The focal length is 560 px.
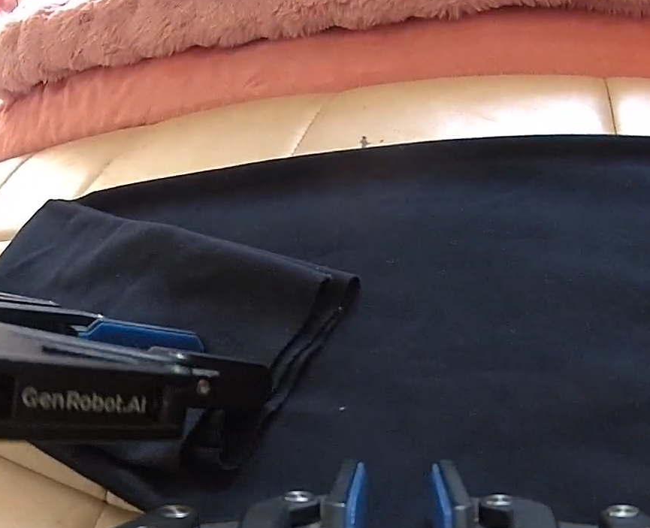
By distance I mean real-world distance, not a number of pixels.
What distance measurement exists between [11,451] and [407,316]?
0.215 m

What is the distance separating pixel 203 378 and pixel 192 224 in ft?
0.555

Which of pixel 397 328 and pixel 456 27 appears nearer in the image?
pixel 397 328

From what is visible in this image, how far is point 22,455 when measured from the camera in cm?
24.6

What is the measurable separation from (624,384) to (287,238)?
0.578ft

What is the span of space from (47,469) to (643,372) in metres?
0.260

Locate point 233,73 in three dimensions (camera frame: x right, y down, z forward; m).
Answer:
(-0.088, -0.177, 0.499)

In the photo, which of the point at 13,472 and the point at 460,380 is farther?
the point at 13,472

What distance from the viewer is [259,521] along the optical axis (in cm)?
8.5

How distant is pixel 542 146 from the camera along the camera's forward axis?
0.266 meters

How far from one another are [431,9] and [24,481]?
1.410ft

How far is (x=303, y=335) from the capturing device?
0.229 metres

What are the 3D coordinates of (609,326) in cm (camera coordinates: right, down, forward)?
(10.3, 2.1, 18.5)

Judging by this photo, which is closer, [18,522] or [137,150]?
[18,522]

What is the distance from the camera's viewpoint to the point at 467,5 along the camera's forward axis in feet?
1.340

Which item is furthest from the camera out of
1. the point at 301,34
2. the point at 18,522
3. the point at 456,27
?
the point at 301,34

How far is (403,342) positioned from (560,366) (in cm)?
6.0

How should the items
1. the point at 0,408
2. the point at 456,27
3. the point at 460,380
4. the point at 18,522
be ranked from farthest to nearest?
the point at 456,27 > the point at 18,522 > the point at 460,380 > the point at 0,408

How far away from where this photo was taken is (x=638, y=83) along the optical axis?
0.317 m

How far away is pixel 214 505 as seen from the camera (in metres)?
0.188

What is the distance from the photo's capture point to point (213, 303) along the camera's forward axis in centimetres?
26.2

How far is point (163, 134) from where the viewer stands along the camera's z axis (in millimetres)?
474

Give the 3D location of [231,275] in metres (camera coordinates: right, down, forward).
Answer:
(-0.045, 0.005, 0.265)
